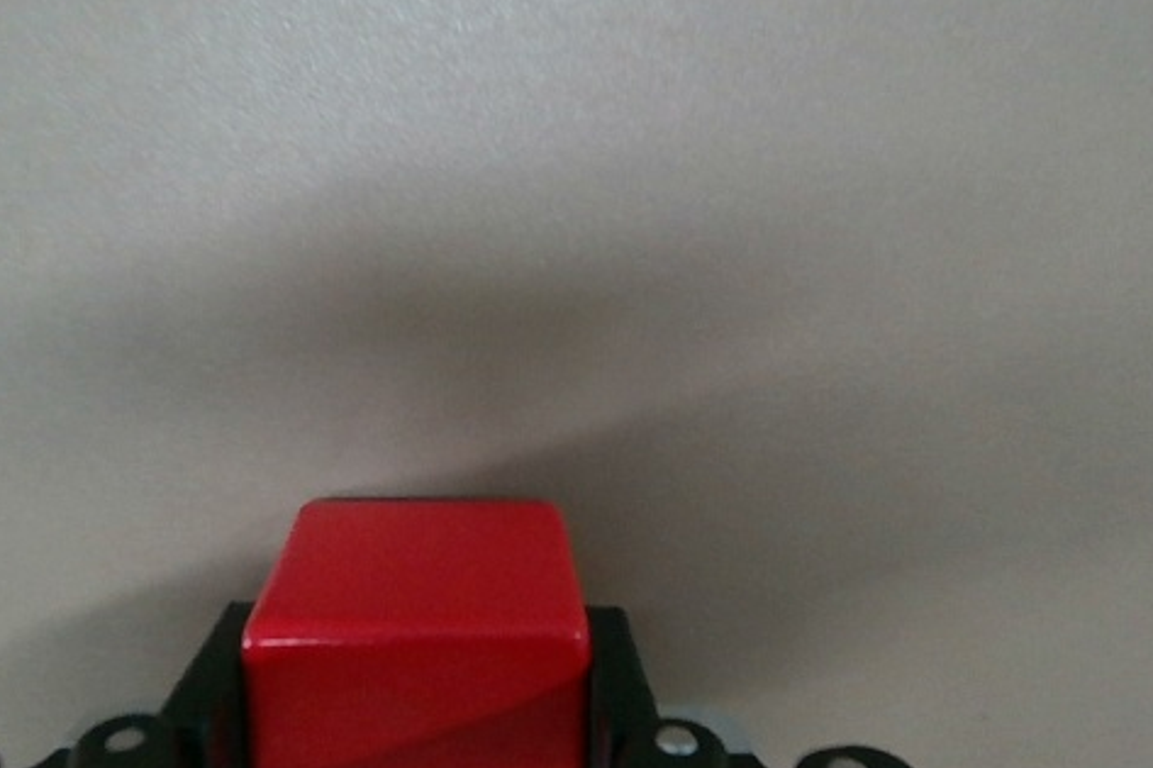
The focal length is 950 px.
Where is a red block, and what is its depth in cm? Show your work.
Location: (418, 630)
Edge pixels: (247, 686), (583, 686)
Size in pixels = 583 - 247 = 336 px
True size ≈ 4.7 cm
Distance = focal length × true size / size in pixels = 950 × 4.7 / 336 = 13.3 cm
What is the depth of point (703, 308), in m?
0.18
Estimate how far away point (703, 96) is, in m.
0.17
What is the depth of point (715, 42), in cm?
17.2
